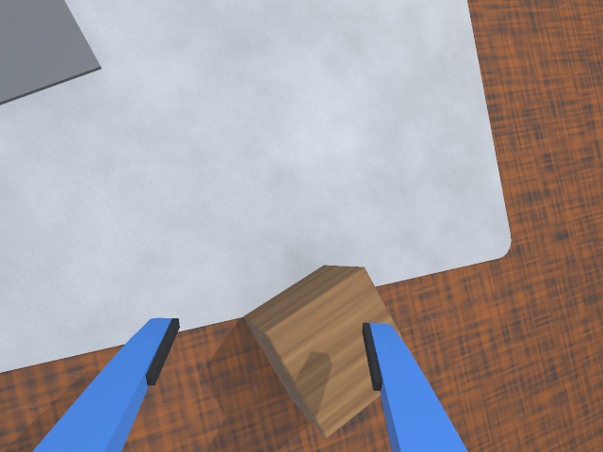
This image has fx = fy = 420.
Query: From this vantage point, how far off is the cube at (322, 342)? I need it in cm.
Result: 17.7 centimeters
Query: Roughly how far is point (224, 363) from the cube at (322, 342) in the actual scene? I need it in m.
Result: 0.068 meters
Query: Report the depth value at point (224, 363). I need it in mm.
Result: 218 millimeters
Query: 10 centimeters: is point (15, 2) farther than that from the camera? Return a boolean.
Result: true
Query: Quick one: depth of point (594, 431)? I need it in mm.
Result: 291 millimeters
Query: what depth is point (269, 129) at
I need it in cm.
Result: 23.2 centimeters
